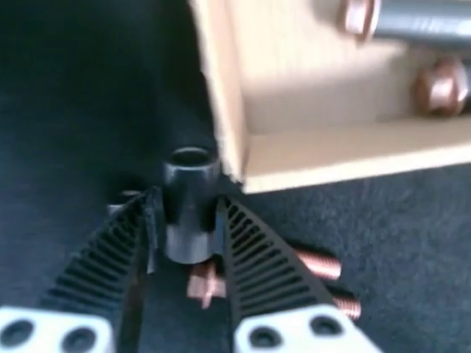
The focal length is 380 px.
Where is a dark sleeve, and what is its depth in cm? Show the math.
Pixel: (189, 187)
Edge pixels: (163, 204), (215, 206)
Apparent size = sqrt((215 - 163)^2 + (206 - 204)^2) = 52 px
True size: about 1.7 cm
Depth = focal length * true size / apparent size = 380 * 1.7 / 52 = 12.4 cm
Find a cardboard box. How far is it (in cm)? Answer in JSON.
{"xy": [221, 98], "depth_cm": 12.3}
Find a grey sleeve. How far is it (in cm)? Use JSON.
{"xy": [412, 14], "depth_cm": 13.5}
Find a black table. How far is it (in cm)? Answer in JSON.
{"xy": [30, 73], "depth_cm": 17.1}
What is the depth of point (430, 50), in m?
0.14
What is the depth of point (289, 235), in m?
0.18
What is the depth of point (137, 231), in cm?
11.0
